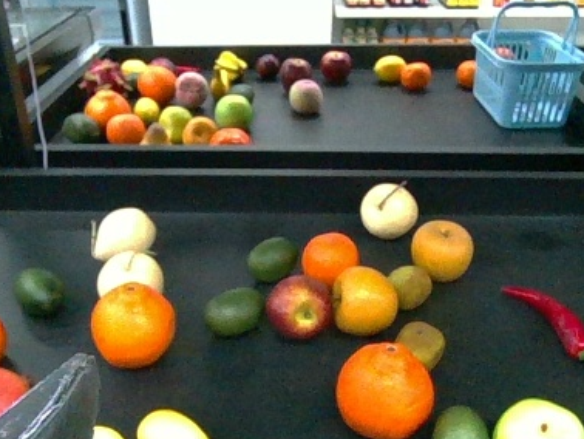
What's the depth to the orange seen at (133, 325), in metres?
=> 0.677 m
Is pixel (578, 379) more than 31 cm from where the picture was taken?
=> yes
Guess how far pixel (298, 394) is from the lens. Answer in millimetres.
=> 674 mm
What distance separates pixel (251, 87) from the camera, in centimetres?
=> 166.3 cm
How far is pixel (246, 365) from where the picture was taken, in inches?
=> 28.3 in
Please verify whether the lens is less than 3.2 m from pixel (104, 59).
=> yes
